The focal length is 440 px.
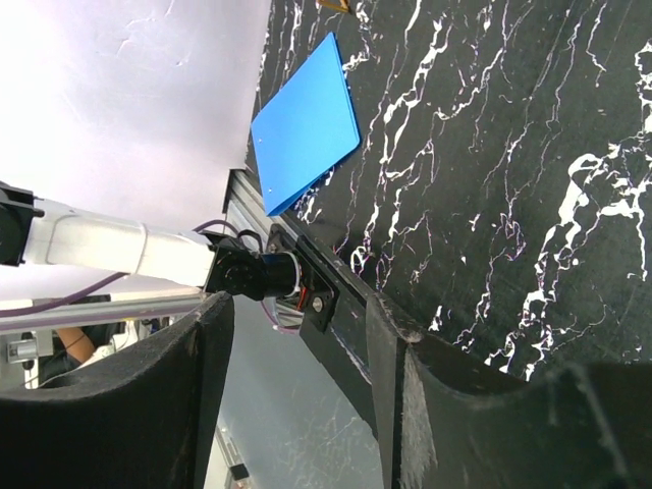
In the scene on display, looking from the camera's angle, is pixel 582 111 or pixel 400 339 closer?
pixel 400 339

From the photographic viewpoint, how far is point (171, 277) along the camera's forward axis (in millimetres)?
511

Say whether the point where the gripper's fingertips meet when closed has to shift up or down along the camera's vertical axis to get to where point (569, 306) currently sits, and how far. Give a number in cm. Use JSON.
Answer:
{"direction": "down", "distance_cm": 2.5}

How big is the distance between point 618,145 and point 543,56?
90mm

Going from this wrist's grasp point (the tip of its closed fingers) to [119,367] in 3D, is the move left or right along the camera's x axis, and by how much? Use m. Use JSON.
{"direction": "left", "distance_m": 0.029}

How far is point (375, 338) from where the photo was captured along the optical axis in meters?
0.12

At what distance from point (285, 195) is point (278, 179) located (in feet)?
0.10

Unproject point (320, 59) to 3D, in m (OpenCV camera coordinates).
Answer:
(-0.007, -0.239, 0.572)

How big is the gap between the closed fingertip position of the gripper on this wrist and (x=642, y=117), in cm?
26.1

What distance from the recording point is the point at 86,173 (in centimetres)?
71.8

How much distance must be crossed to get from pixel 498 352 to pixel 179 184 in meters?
0.63

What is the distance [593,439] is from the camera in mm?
33

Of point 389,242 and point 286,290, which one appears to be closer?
point 389,242

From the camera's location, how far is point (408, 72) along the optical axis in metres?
0.45

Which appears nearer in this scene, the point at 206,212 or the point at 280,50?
the point at 280,50

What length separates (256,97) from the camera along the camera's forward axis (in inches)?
30.10

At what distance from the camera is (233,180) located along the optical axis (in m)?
0.85

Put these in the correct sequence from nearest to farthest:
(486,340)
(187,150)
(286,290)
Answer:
(486,340) < (286,290) < (187,150)

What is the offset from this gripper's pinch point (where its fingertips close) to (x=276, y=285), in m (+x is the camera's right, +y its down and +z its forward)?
(-0.057, 0.036, 0.442)

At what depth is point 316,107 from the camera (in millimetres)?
579

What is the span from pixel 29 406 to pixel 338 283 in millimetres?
521

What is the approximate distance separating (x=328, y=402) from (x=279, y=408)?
161 mm

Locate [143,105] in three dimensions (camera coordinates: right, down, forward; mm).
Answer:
(-295, -224, 706)

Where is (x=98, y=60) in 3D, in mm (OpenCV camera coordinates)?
(-338, -273, 648)

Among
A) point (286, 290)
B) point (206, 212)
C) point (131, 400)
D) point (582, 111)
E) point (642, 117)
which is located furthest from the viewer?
point (206, 212)

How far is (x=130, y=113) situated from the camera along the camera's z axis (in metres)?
0.70

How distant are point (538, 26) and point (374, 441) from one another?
0.44m
